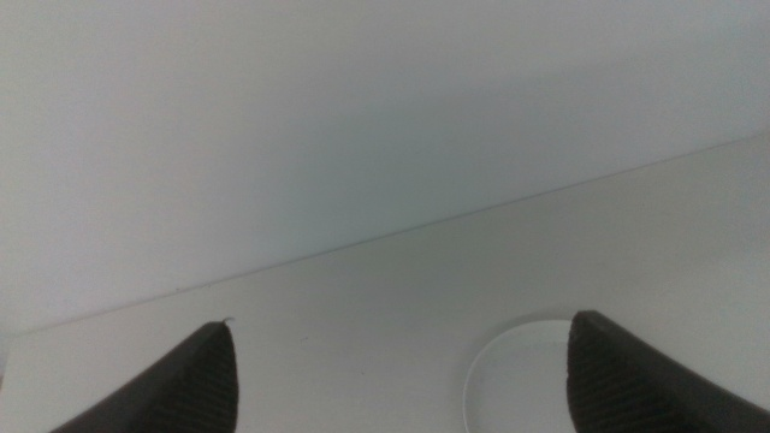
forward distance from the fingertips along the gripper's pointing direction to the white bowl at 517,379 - 308 millimetres
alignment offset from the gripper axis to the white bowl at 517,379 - 118 millimetres to the right and 253 millimetres down
